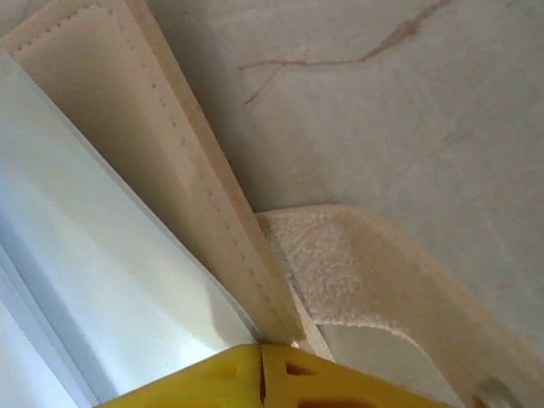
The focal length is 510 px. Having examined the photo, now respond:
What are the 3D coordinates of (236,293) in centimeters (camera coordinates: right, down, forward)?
(-0.6, 1.5, 8.8)

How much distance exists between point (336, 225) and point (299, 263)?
1.0cm

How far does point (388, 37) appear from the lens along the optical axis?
2.35 inches

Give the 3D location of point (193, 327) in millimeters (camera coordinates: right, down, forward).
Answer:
(-15, 24, 98)

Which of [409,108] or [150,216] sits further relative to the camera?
[150,216]

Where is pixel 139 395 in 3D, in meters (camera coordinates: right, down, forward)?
(-0.019, 0.027, 0.072)

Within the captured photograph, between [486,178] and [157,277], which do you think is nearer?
[486,178]

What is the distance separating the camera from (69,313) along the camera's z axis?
11.6 cm

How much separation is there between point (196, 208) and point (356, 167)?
0.03 m

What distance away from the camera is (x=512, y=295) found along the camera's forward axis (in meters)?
0.07

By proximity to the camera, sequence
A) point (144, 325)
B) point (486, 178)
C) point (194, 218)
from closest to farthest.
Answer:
point (486, 178) < point (194, 218) < point (144, 325)

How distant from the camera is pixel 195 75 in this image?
0.07m

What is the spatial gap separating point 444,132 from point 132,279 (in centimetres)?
6.6

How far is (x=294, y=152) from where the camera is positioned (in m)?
0.07

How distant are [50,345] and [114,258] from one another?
43 millimetres

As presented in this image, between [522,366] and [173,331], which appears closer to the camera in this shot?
[522,366]

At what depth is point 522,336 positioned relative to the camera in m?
0.07

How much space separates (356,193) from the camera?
0.236ft

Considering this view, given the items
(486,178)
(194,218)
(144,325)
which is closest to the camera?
(486,178)

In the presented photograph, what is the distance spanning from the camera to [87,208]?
3.81 inches

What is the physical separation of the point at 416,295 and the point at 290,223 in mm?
21

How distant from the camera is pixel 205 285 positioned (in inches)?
3.59
